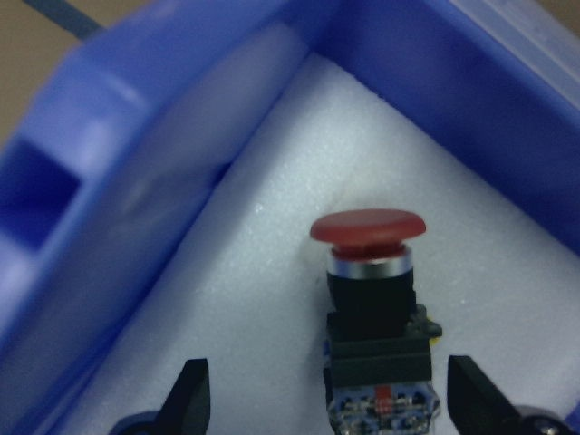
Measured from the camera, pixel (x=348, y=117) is one hundred fifty-five millimetres away.
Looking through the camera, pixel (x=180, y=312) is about one hundred sixty-four millimetres away.
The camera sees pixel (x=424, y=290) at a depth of one hundred sixty-six millimetres.
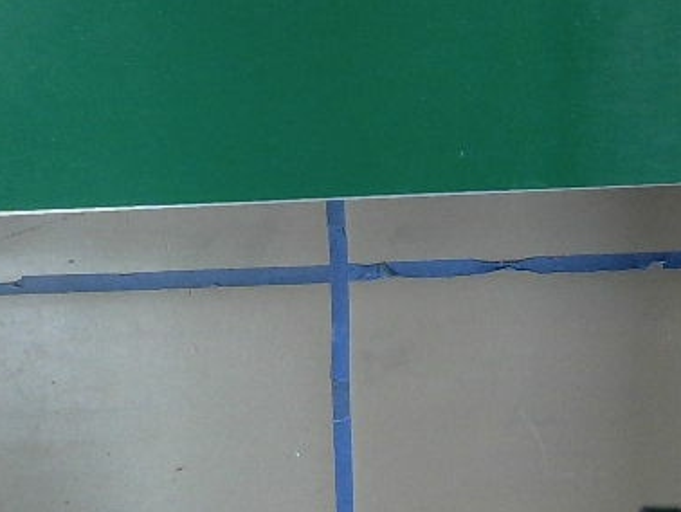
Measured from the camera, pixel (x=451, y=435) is four hundred eighty-seven millimetres away.
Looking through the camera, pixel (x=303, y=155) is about three hundred eighty-six millimetres away.
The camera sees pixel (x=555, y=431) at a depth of four hundred ninety millimetres.
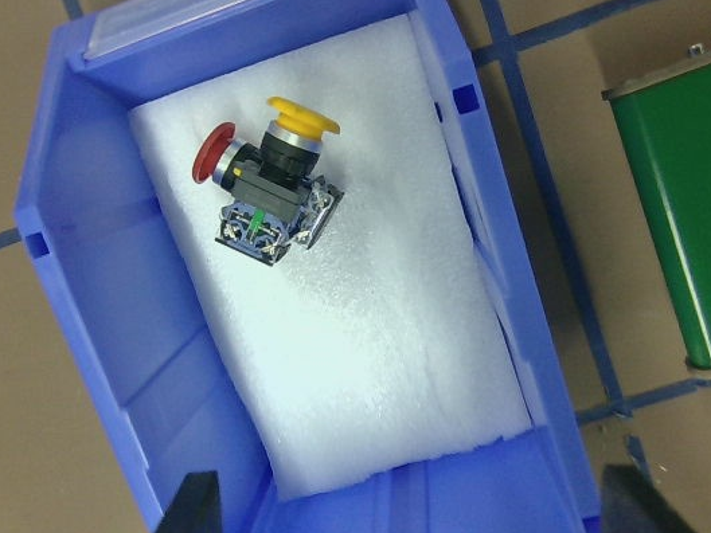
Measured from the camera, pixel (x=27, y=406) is four hundred thirty-eight millimetres away.
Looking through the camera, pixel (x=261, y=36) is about three hundred thirty-one millimetres away.
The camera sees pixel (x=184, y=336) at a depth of three hundred fifty-eight millimetres.
